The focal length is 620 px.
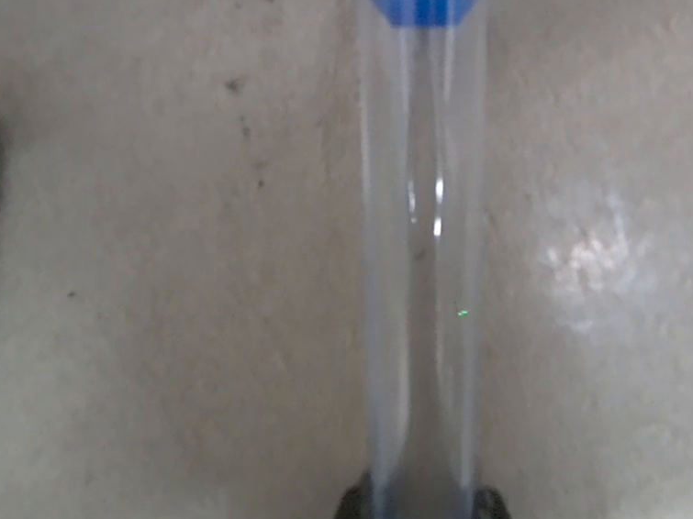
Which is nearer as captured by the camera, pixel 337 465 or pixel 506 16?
pixel 506 16

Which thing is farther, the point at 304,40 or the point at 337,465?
the point at 337,465

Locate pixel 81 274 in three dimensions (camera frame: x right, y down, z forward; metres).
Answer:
(-0.036, 0.001, 0.092)

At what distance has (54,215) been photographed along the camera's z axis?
90 millimetres

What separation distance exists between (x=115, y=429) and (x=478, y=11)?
0.077 m

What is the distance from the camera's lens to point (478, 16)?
0.075 m

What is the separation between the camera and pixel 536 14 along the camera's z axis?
75 mm

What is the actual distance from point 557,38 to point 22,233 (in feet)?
0.250

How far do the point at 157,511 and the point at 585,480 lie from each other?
0.067 metres

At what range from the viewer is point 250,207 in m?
0.087

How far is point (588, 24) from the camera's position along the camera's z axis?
75 millimetres

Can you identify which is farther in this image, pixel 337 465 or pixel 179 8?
pixel 337 465

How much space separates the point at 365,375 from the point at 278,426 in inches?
0.60

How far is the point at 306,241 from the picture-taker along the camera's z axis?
3.47 inches

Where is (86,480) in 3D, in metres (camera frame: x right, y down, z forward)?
(-0.038, 0.030, 0.104)

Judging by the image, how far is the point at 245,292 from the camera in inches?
3.60

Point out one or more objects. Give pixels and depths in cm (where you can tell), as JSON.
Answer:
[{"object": "tube", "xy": [420, 215]}, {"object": "floor", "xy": [593, 255], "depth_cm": 8.6}]

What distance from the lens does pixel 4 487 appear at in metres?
0.106
